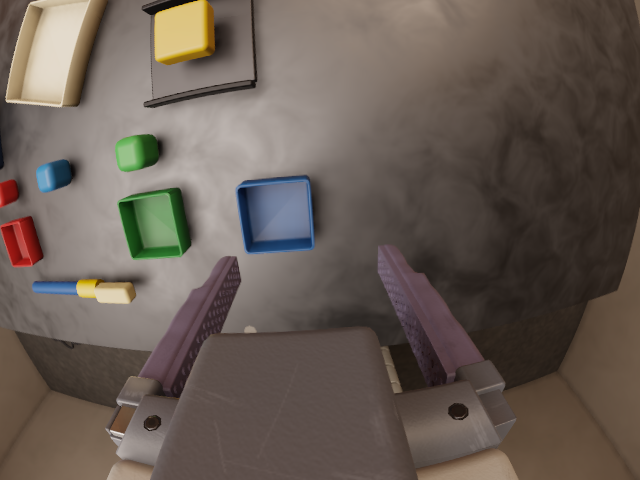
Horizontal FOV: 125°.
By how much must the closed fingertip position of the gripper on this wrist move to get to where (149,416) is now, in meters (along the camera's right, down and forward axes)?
(-0.032, 0.027, -0.117)

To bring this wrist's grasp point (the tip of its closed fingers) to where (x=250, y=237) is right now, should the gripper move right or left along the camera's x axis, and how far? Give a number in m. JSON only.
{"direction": "left", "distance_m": 0.066}

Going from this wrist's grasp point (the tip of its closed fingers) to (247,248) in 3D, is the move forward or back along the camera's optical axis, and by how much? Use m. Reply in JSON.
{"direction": "forward", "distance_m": 0.118}

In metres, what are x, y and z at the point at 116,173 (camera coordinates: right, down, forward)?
(-0.235, -0.077, 0.276)

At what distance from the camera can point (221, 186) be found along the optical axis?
0.946 feet

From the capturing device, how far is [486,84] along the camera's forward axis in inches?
10.00

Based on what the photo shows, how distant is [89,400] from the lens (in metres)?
1.538

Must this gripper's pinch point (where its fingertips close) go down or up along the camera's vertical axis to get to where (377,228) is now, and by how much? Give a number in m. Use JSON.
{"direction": "up", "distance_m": 0.026}

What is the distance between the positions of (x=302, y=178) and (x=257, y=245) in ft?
0.285

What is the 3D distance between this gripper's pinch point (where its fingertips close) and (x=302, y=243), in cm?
13.0

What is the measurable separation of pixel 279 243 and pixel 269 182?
7.0 centimetres

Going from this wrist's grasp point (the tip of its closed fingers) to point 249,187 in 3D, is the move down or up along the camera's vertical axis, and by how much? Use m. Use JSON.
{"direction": "up", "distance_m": 0.067}

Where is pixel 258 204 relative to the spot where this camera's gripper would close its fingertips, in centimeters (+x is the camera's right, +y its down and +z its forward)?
(-5.6, -5.0, 12.6)

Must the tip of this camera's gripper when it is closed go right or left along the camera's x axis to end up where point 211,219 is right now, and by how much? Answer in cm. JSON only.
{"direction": "left", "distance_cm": 11.0}

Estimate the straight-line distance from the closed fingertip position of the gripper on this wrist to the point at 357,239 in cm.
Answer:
15.5

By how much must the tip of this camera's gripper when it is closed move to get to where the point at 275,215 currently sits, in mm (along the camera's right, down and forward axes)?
(-39, -39, 131)

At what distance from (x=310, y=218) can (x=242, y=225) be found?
66mm

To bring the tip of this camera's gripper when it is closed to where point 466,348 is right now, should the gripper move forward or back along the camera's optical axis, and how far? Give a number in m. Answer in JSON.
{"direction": "back", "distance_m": 0.088}

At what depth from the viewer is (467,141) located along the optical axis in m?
0.278

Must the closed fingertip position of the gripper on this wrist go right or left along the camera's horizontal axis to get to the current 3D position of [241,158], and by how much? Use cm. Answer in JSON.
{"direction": "left", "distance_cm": 7.2}
